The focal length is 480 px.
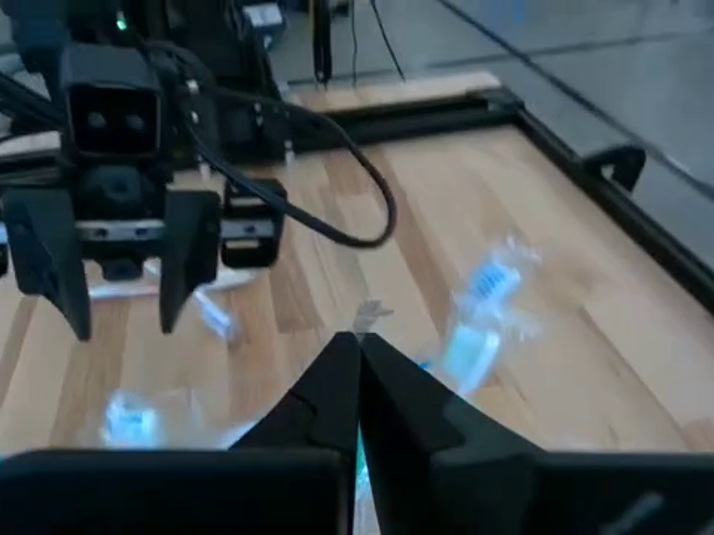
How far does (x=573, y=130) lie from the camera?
242.6 centimetres

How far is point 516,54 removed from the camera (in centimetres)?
312.7

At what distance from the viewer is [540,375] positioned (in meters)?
0.381

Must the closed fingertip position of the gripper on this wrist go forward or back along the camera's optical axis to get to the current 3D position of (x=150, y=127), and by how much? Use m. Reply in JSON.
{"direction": "forward", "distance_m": 0.135}

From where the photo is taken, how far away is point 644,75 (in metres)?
2.881

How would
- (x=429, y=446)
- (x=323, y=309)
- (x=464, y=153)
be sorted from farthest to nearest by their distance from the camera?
(x=464, y=153)
(x=323, y=309)
(x=429, y=446)

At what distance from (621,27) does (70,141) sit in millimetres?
4059

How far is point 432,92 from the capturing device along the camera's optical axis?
0.725 m

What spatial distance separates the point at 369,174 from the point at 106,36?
1.179ft

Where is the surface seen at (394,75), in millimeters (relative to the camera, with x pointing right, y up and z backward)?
(220, 1144, -2903)

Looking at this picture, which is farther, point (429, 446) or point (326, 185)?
point (326, 185)

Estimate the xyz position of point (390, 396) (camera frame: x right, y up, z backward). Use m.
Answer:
(0.005, -0.020, -0.076)

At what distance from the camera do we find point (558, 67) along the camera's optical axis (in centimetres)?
298.4

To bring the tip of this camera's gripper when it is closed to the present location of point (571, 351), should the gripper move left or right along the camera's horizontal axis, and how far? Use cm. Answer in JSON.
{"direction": "right", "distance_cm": 16.9}

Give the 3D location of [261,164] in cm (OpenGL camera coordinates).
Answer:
(-12.1, 13.0, -60.1)

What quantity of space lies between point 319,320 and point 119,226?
20.6 centimetres

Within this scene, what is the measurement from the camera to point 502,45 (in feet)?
10.634

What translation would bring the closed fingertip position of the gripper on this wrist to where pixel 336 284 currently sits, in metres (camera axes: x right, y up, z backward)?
(-0.019, 0.003, -0.339)

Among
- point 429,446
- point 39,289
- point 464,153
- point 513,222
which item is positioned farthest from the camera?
point 464,153

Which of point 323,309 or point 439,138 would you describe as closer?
point 323,309

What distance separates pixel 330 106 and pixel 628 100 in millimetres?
2509

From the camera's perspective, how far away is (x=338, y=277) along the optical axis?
0.457 m

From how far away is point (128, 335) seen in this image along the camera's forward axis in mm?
401

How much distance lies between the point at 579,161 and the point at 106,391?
1.751 feet

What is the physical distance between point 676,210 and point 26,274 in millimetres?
2240

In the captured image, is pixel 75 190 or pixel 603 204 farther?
pixel 603 204

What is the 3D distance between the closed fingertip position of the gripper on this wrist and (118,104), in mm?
196
